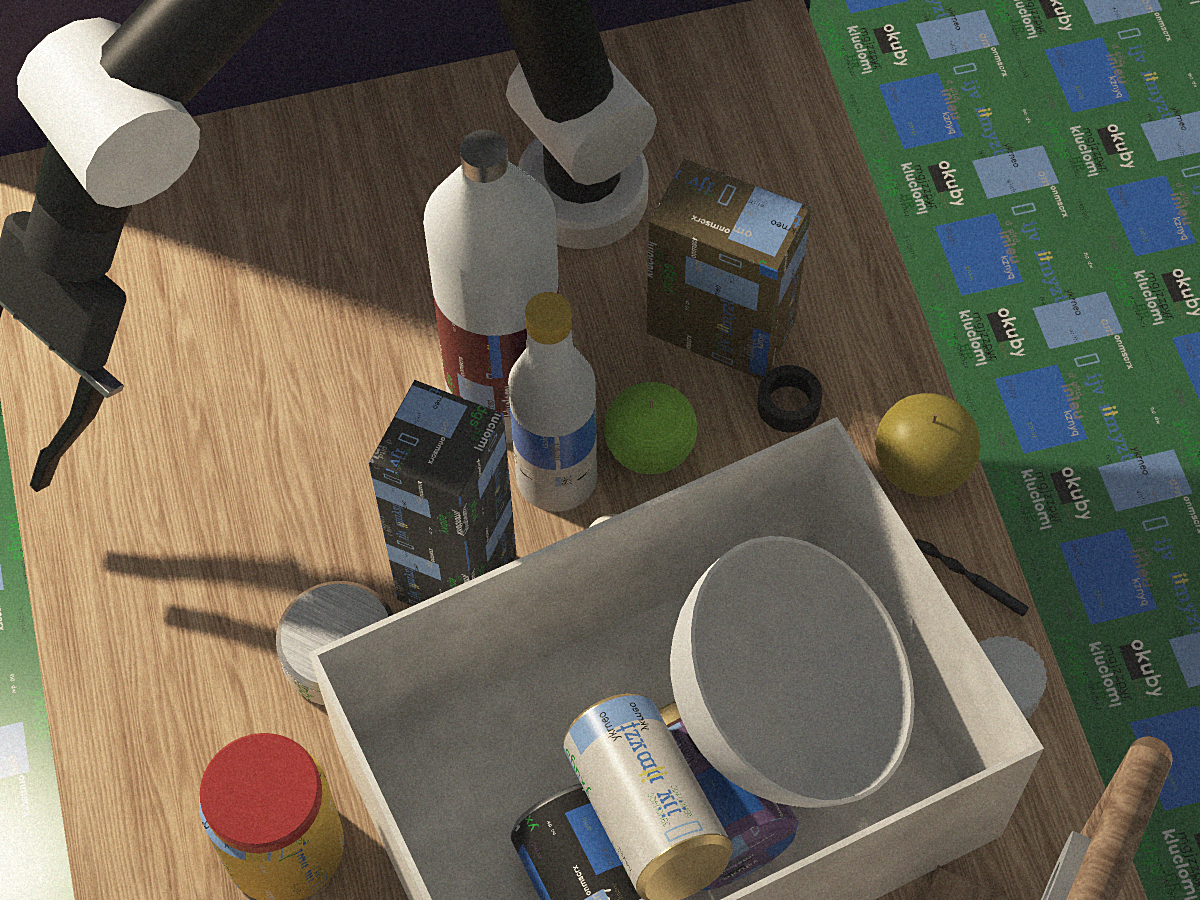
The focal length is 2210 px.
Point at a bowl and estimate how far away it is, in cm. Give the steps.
Pixel: (792, 675)
Edges: (715, 563), (869, 794)
Apparent size = sqrt((869 - 715)^2 + (794 - 563)^2) = 278 px
Actual size: about 17.7 cm
Depth = focal length * actual size / apparent size = 2210 * 17.7 / 278 = 140.7 cm
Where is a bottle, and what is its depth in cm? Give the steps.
Pixel: (487, 267)
Edges: (433, 289), (558, 283)
Apparent size = sqrt((558 - 433)^2 + (289 - 283)^2) = 125 px
Actual size: about 8.6 cm
Depth = focal length * actual size / apparent size = 2210 * 8.6 / 125 = 152.0 cm
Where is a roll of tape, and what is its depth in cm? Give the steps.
Pixel: (797, 381)
Edges: (758, 394), (820, 403)
Apparent size = sqrt((820 - 758)^2 + (403 - 394)^2) = 63 px
Actual size: about 4.7 cm
Depth = focal length * actual size / apparent size = 2210 * 4.7 / 63 = 164.9 cm
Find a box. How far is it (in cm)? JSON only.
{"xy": [725, 268], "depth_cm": 157.1}
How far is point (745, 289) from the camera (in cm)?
158.2
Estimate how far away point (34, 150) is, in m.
1.785
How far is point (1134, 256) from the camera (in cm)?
273.5
